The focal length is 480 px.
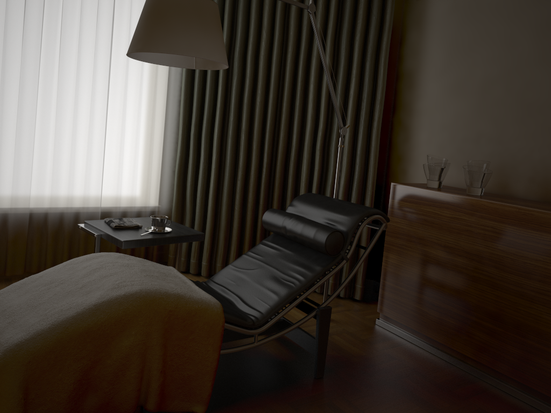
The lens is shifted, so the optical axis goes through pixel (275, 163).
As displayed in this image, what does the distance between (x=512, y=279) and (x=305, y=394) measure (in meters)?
1.11

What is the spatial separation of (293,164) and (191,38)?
169cm

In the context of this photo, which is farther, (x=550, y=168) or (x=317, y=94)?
(x=317, y=94)

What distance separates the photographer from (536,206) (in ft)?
7.47

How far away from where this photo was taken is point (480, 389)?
228 centimetres

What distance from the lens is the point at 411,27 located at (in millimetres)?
3386

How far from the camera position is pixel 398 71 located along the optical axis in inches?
137

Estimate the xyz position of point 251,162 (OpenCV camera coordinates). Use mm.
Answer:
(-177, -12, 3514)

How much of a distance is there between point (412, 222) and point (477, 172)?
463 mm

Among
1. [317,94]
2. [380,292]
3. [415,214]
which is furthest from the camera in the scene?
[317,94]

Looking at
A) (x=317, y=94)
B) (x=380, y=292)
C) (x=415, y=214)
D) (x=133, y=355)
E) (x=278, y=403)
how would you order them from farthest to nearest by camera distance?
(x=317, y=94)
(x=380, y=292)
(x=415, y=214)
(x=278, y=403)
(x=133, y=355)

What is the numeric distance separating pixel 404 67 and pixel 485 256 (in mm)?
1565

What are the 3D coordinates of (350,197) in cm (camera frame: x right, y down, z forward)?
(54, 24, 342)

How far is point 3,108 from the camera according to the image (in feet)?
9.85

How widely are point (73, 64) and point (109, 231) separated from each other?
1.32 m

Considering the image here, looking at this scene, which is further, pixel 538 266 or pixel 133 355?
pixel 538 266

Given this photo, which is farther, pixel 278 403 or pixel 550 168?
pixel 550 168

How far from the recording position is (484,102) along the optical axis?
2.90 meters

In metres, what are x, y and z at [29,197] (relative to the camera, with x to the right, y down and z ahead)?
(-1.63, 0.22, 3.14)

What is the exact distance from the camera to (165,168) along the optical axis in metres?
3.65

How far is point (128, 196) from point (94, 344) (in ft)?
6.54

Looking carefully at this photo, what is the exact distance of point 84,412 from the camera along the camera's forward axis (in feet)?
5.41

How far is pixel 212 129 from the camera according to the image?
141 inches
